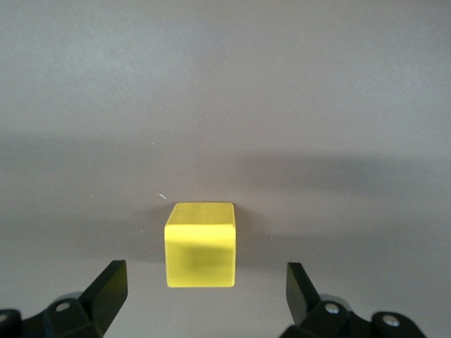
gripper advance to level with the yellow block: 0.03 m
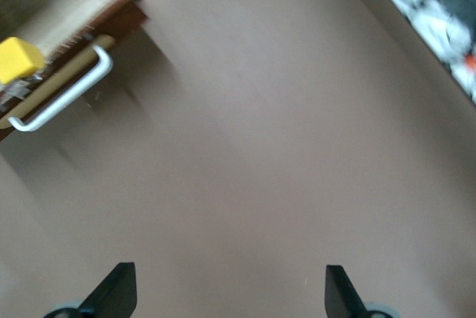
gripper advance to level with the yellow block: 0.27 m
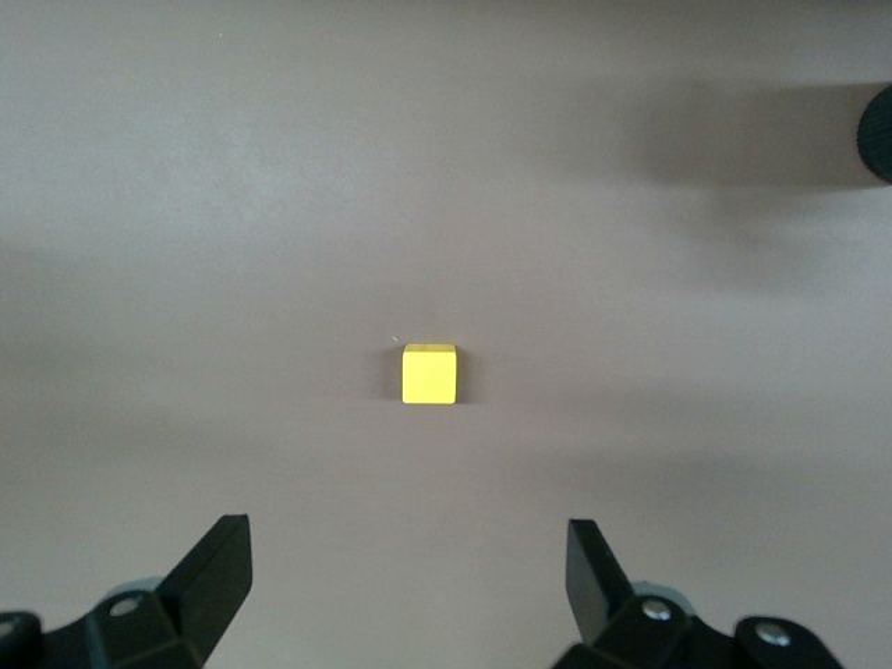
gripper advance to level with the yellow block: 0.34 m
